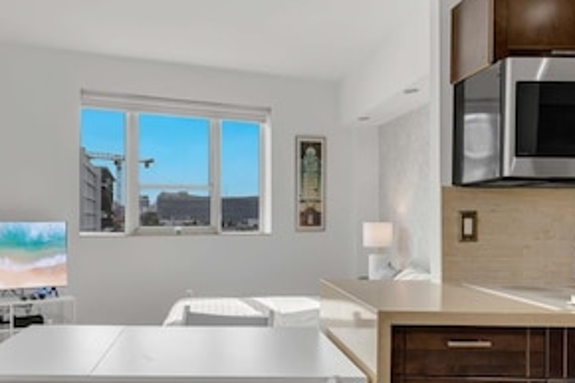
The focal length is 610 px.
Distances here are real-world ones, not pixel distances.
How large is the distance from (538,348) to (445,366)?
0.88ft

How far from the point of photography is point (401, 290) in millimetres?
2280

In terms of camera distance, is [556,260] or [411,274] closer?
[556,260]

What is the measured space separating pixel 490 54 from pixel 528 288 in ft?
2.96

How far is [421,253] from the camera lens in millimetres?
5472

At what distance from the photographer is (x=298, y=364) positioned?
1916 mm

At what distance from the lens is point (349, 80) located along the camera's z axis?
6196mm

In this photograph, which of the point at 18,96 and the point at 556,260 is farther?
the point at 18,96

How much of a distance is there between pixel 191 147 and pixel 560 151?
4152 mm

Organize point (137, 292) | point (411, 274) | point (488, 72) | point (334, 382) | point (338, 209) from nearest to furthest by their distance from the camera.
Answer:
point (334, 382) → point (488, 72) → point (411, 274) → point (137, 292) → point (338, 209)

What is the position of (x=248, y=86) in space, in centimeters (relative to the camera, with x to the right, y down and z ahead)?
(-40, -103, 610)

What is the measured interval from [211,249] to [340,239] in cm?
140

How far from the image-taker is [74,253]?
5.16m

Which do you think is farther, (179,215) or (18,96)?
(179,215)

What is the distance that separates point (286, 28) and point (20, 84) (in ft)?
7.38

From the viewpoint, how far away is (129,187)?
5582 mm

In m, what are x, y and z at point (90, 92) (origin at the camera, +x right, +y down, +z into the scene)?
(-1.75, -0.87, 5.29)

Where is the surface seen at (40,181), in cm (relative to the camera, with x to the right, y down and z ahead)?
(-210, -8, 499)

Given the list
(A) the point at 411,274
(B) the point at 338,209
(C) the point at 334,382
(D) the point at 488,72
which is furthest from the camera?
(B) the point at 338,209

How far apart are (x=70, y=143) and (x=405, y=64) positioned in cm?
279

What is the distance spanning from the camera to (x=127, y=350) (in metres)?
2.01

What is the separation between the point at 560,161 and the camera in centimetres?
225

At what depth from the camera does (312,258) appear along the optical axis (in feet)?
20.8
